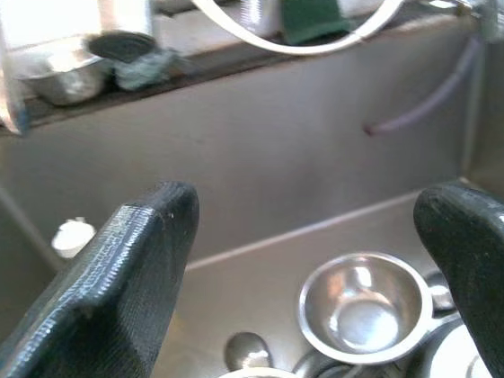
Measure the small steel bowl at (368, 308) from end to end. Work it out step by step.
Physical size: about 12.1 cm
Edges: (298, 308), (432, 308)
Size in pixels = 432 - 298 = 134 px
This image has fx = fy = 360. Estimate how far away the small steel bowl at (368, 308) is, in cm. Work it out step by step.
Distance = focal length * physical size / size in pixels = 360 * 12.1 / 134 = 32.5 cm
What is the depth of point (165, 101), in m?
0.330
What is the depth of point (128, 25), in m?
0.120
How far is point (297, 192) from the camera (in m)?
0.425
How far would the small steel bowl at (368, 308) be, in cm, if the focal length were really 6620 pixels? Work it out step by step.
Distance = focal length * physical size / size in pixels = 6620 * 12.1 / 134 = 597.8 cm
